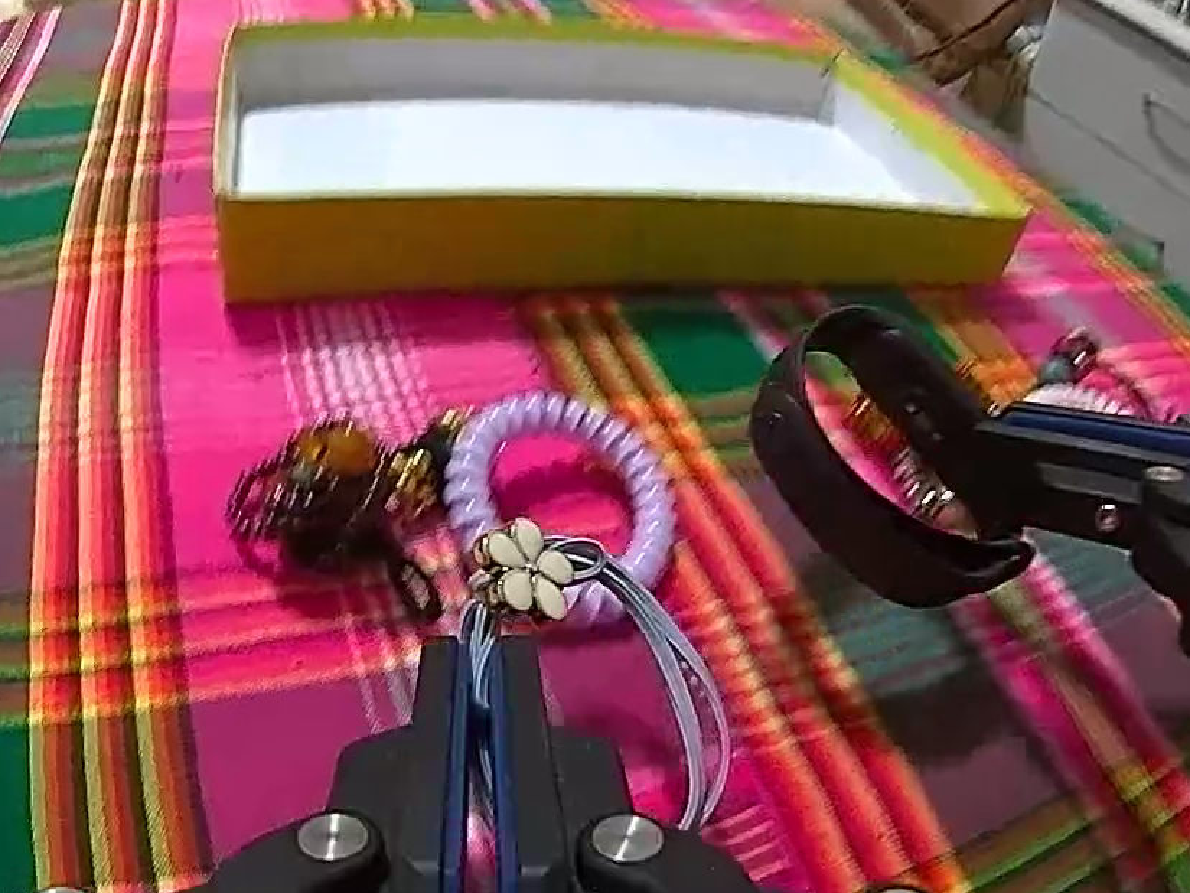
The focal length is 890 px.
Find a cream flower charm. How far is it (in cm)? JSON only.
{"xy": [522, 577], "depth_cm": 13.9}
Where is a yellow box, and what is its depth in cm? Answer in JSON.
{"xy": [442, 153], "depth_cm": 31.0}
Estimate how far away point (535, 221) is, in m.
0.24
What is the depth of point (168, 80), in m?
0.35
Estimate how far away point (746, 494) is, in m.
0.20
